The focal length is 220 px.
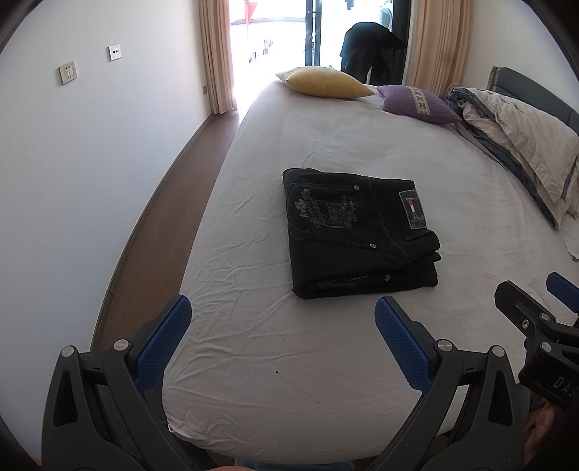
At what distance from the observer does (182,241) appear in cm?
118.3

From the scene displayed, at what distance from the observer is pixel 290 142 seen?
548 mm

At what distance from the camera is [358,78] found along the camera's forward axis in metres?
1.52

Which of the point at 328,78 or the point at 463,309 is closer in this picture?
the point at 463,309

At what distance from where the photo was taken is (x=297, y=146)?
21.01 inches

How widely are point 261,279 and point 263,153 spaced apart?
32.9 cm

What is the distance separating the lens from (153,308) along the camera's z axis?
93.5 cm

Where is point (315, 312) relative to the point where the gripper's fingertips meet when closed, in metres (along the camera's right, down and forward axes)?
(0.040, 0.064, 0.138)

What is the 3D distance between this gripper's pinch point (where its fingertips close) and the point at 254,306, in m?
0.16

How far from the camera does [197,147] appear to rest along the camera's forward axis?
5.805ft

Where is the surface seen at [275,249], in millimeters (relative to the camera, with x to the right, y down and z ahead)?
(-12, 22, 331)

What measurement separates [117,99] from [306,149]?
1.03 m

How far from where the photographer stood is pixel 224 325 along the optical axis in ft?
0.84

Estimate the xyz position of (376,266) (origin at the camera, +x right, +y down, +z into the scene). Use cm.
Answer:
(12.2, 4.2, 27.5)

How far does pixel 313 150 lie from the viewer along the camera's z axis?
0.52 m

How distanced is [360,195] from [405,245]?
10.9cm

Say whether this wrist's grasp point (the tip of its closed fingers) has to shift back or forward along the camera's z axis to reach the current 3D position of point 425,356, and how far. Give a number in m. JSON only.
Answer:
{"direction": "back", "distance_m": 0.068}

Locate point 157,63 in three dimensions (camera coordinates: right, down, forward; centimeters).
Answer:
(-81.6, -110.3, 92.7)

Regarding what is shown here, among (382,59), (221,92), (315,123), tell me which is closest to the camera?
(315,123)

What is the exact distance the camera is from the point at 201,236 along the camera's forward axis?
346mm

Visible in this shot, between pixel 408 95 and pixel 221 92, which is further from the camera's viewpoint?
pixel 221 92

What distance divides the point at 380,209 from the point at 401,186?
74mm

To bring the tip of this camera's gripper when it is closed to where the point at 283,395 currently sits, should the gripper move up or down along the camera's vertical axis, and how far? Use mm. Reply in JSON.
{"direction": "down", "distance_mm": 145}

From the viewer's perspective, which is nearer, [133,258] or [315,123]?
[315,123]

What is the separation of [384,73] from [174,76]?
176.2cm

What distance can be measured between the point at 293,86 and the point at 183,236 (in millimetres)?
979

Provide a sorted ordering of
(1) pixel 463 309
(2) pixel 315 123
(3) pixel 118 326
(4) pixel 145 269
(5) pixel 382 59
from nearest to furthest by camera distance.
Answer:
(1) pixel 463 309 < (2) pixel 315 123 < (3) pixel 118 326 < (4) pixel 145 269 < (5) pixel 382 59
